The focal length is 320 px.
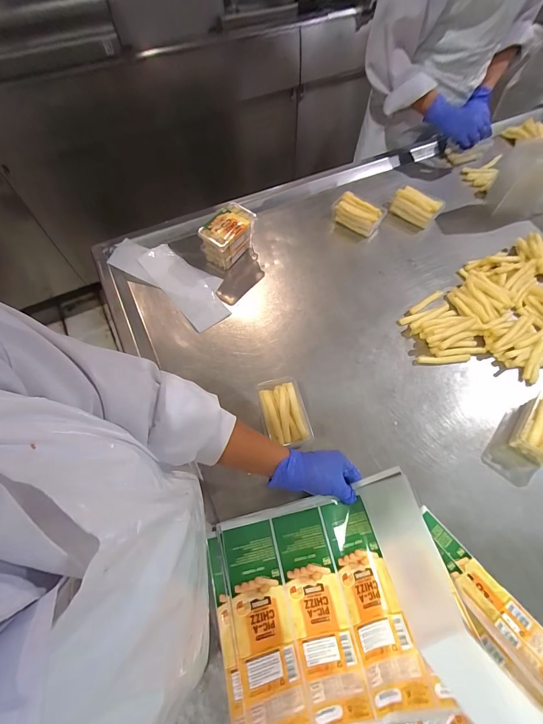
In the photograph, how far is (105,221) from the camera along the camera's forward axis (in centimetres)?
128.5

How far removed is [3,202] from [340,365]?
121.5 centimetres

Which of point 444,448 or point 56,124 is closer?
point 444,448

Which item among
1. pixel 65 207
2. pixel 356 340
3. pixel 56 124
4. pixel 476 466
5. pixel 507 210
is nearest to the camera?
pixel 476 466

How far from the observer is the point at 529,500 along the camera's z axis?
1.613ft

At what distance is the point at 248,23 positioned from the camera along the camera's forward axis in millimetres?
965

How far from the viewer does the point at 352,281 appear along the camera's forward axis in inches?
28.23

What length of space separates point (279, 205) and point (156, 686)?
2.845ft

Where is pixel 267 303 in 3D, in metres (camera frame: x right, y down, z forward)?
(-0.008, -0.125, 0.674)

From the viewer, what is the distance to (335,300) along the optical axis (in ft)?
2.267

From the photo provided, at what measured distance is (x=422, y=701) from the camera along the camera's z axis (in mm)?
360

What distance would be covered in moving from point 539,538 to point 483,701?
0.794 ft

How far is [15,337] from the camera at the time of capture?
229mm

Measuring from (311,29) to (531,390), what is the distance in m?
1.379

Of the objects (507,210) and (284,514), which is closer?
(284,514)

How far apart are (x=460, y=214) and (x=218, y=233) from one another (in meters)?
0.626

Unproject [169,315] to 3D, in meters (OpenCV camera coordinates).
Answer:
(-0.217, -0.099, 0.671)

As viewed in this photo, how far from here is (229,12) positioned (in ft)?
3.299

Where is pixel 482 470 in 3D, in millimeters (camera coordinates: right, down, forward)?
(345, 178, 516)

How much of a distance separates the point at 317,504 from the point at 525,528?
31.8cm

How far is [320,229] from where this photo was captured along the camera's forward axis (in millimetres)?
783

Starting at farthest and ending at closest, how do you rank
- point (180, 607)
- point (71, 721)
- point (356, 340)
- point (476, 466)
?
point (356, 340) > point (476, 466) > point (180, 607) > point (71, 721)

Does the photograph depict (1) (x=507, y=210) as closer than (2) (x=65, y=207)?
Yes
